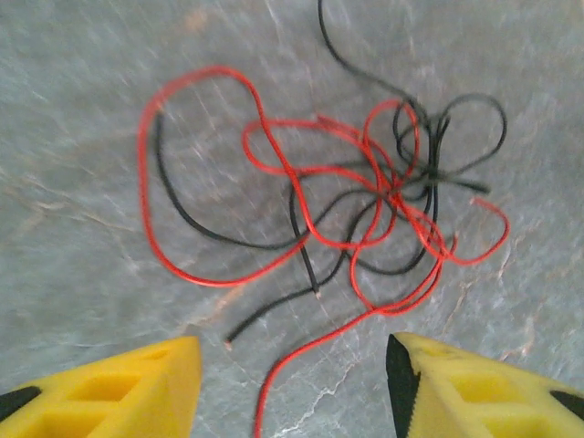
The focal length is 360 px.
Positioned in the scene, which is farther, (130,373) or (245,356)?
(245,356)

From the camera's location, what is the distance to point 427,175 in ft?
0.950

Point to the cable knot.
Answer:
(391, 193)

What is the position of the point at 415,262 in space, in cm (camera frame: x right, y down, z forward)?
(9.5, 3.2, 26.6)

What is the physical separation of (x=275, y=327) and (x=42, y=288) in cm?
12.2

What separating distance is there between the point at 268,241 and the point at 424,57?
23.6 centimetres

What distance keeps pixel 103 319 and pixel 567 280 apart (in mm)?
396

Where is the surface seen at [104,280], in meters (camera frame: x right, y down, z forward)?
(-0.093, 0.031, 0.181)

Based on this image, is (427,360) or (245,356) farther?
(245,356)

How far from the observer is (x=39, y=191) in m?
0.178

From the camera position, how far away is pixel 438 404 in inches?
2.42

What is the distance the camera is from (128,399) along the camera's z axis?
0.062m

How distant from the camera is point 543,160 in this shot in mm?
371

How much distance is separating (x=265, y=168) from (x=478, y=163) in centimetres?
21.4

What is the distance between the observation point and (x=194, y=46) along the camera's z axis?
0.759ft

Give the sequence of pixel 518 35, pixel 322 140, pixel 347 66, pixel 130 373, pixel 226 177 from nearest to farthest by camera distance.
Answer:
pixel 130 373
pixel 226 177
pixel 322 140
pixel 347 66
pixel 518 35

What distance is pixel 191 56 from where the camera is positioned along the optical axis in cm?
22.9

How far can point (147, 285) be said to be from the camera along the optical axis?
0.189 m
